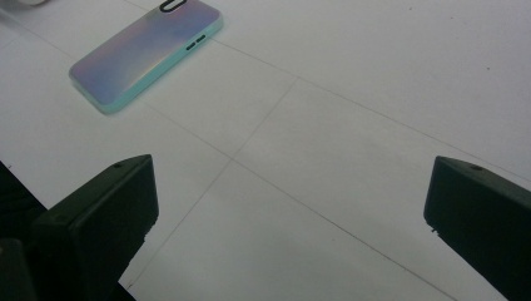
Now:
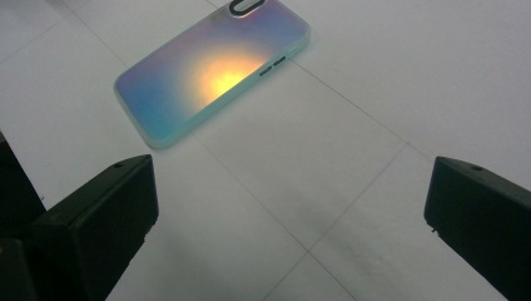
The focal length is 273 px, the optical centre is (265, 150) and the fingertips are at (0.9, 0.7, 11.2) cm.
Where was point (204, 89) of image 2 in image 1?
[143, 65]
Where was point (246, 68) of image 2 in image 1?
[174, 46]
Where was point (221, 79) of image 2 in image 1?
[155, 56]
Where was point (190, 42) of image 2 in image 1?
[130, 35]
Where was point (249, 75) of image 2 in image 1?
[177, 50]
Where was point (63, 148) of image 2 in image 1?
[26, 127]
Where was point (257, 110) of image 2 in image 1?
[187, 75]
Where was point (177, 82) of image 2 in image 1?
[121, 63]
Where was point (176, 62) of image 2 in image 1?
[119, 49]
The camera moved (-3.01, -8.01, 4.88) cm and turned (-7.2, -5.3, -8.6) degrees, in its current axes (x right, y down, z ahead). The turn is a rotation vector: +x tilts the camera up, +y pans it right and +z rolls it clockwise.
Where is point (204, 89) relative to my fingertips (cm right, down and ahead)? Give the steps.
In image 1: (143, 65)
Lens distortion: small
Without the rotation = (143, 65) rotated by (7.2, 5.3, 8.6) degrees = (183, 13)
Disparity in y = 13 - 89 = -76 px
Pixels from centre = 13 - 150 = -137 px
Depth = (focal length × move down - pixels from centre × move ahead) / disparity = (273 × (-8.01) - (-137) × 4.88) / (-76) = (-2186.73 - (-668.56)) / (-76) = -1518.17 / (-76) = 20.0 cm
Right of the camera = (x - centre x) × depth / focal length = (204 - 265) × 20.0 / 273 = -4.5 cm
Down from the camera = (y - centre y) × depth / focal length = (89 - 150) × 20.0 / 273 = -4.5 cm
From the fingertips = (right, down, depth) - fingertips = (-4.5, -4.5, 20.0) - (0.9, 0.7, 11.2) = (-5.4, -5.2, 8.8) cm
Between the fingers? no
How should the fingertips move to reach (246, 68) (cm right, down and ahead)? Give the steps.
In image 1: (174, 46)
Lens distortion: small
Without the rotation = (174, 46) rotated by (7.2, 5.3, 8.6) degrees = (216, -4)
Disparity in y = -4 - 68 = -72 px
Pixels from centre = -4 - 150 = -154 px
Depth = (focal length × move down - pixels from centre × move ahead) / disparity = (273 × (-8.01) - (-154) × 4.88) / (-72) = (-2186.73 - (-751.52)) / (-72) = -1435.21 / (-72) = 19.9 cm
Right of the camera = (x - centre x) × depth / focal length = (246 - 265) × 19.9 / 273 = -1.4 cm
Down from the camera = (y - centre y) × depth / focal length = (68 - 150) × 19.9 / 273 = -6.0 cm
From the fingertips = (right, down, depth) - fingertips = (-1.4, -6.0, 19.9) - (0.9, 0.7, 11.2) = (-2.3, -6.7, 8.7) cm
Between the fingers? no
